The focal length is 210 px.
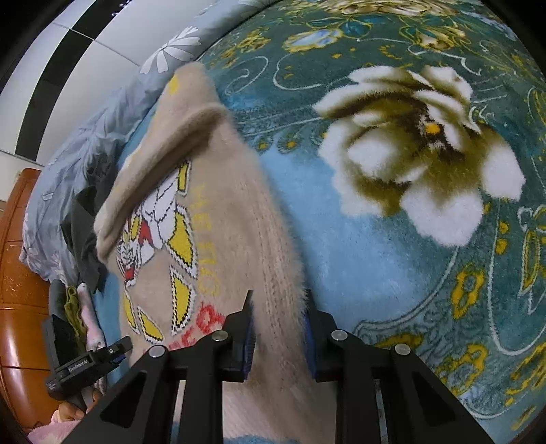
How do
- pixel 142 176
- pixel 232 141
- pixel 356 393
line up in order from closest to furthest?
pixel 356 393 < pixel 232 141 < pixel 142 176

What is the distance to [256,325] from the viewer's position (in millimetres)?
103

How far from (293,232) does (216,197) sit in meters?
0.065

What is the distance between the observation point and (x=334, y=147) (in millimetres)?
132

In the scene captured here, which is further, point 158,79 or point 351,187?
point 158,79

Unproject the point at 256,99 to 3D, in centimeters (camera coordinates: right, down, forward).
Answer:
(-2.2, -15.1, 18.9)

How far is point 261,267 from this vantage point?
0.374 feet

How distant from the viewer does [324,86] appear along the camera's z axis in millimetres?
145

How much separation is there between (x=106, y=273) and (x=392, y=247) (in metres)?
0.501

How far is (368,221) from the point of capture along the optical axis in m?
0.114

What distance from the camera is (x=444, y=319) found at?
8.3cm

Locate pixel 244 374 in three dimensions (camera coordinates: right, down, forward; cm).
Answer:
(-1.2, 5.1, 6.9)

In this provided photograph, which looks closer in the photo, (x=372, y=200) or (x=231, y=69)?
(x=372, y=200)

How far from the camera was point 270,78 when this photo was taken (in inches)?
7.29

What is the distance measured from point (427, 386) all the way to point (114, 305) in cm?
44.5

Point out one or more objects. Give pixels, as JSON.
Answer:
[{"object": "wooden headboard", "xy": [20, 301]}, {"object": "grey floral duvet", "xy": [112, 112]}]

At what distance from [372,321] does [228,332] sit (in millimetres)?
77

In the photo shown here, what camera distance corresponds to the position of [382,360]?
65mm
